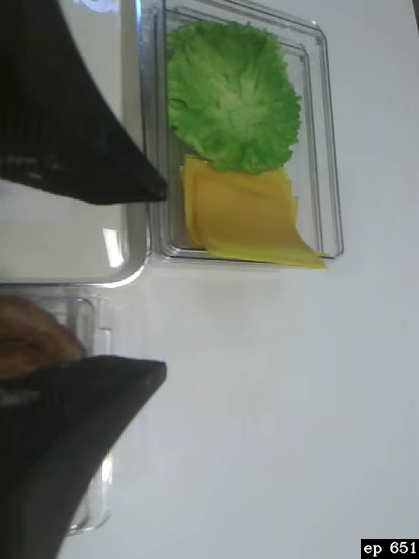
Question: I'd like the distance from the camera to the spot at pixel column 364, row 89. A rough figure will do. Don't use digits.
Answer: forty-four centimetres

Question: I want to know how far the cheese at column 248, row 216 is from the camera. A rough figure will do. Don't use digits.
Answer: thirty-two centimetres

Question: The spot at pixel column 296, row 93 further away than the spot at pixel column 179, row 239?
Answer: yes

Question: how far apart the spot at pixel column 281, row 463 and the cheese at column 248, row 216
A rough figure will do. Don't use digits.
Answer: nineteen centimetres

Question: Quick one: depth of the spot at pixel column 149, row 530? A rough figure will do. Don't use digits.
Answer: twenty-nine centimetres

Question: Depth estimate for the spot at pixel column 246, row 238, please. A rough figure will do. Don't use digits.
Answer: thirty centimetres

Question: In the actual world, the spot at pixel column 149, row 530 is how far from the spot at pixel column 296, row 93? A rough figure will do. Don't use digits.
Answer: thirty-five centimetres

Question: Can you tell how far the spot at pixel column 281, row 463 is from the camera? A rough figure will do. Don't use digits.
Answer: thirty-four centimetres

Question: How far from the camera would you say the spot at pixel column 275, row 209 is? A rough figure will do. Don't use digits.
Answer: thirty-four centimetres

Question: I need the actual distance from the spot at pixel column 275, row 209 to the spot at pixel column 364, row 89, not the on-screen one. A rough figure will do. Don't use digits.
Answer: twenty centimetres

